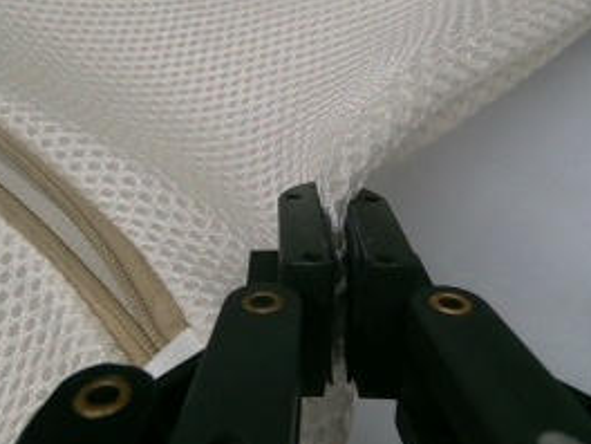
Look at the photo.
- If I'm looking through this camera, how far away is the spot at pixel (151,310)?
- 111 millimeters
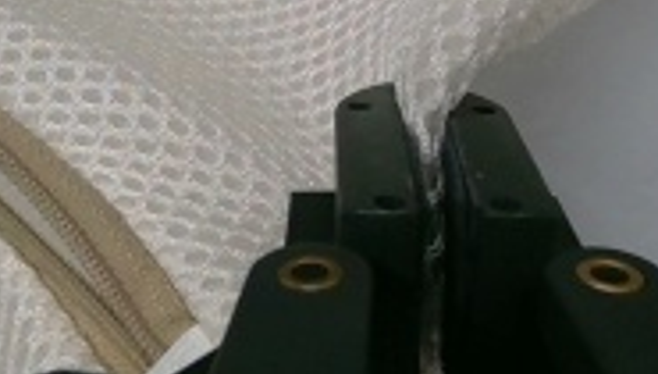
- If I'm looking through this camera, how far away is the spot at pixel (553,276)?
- 70 millimeters
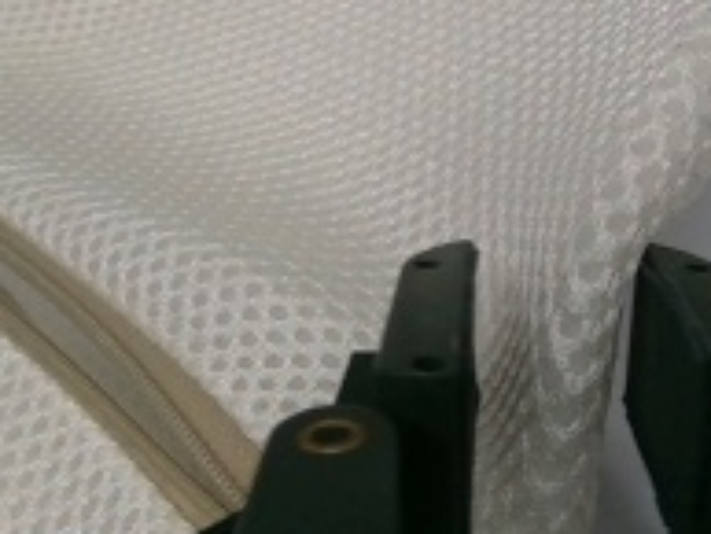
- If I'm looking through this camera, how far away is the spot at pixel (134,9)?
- 198 millimeters
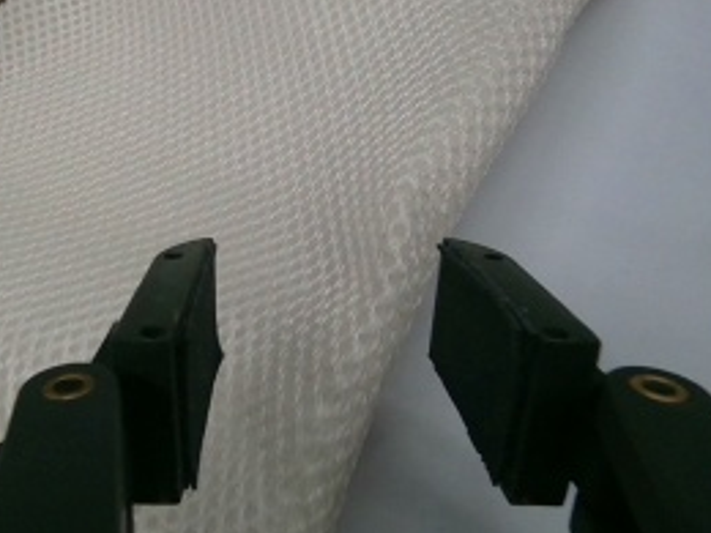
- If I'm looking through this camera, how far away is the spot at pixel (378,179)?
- 137 millimeters
